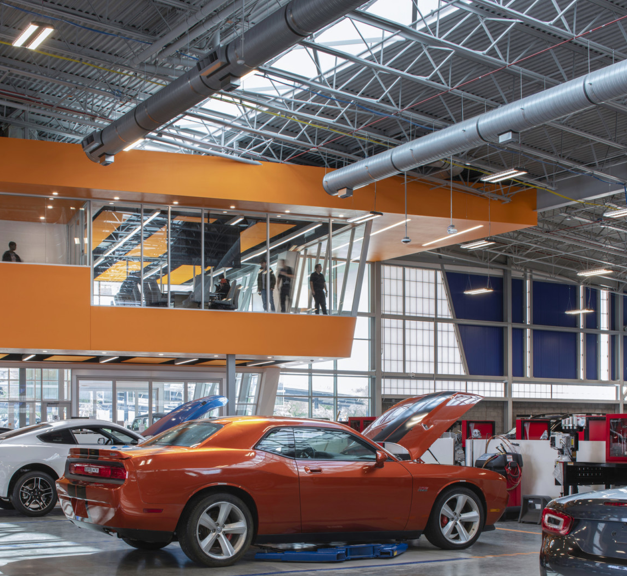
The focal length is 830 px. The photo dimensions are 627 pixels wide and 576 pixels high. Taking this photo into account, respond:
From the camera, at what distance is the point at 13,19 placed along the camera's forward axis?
53.3 feet

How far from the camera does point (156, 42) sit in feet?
53.3

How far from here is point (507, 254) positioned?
38.1 meters

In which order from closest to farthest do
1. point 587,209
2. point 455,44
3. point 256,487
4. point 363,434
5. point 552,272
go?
point 256,487 < point 363,434 < point 455,44 < point 587,209 < point 552,272

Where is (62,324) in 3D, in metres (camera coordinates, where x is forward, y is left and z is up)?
(19.11, 5.83, -0.85)

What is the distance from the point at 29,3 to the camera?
15.1 metres

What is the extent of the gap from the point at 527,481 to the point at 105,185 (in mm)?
11666

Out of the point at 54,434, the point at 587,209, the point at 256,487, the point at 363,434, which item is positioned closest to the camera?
the point at 256,487

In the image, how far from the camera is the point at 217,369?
2473 cm

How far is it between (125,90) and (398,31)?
6.98 m

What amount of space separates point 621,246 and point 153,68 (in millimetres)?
25529

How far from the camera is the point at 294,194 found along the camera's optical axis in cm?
2158

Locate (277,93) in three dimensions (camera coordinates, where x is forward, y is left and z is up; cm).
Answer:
(1880, 82, 440)

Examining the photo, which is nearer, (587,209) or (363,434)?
(363,434)

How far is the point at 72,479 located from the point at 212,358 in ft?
46.7

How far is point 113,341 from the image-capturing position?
19644 millimetres

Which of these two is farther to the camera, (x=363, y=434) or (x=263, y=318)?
(x=263, y=318)

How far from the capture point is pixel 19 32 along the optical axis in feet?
52.0

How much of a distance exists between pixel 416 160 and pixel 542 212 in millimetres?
15410

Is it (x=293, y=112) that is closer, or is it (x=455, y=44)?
(x=455, y=44)

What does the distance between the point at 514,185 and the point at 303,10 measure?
14.9 meters

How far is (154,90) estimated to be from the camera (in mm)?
19372

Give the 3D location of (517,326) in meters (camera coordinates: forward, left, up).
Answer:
(41.26, -9.99, -1.88)
